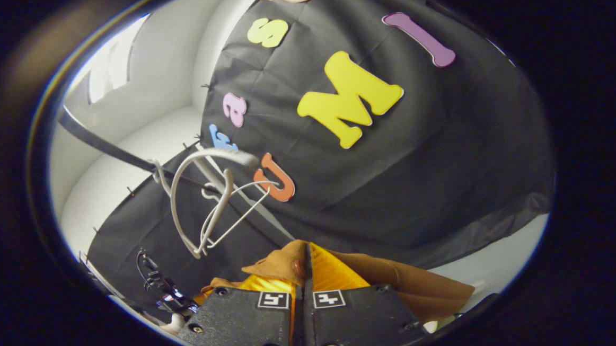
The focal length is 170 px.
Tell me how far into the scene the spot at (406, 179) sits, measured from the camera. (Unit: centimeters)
around 57.6 centimeters
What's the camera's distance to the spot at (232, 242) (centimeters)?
around 102.4 centimeters
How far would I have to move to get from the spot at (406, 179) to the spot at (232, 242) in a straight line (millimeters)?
around 1144 millimeters
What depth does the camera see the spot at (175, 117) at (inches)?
around 69.1 inches
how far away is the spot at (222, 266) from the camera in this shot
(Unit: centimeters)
around 93.6 centimeters
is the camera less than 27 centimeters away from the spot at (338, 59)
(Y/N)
N
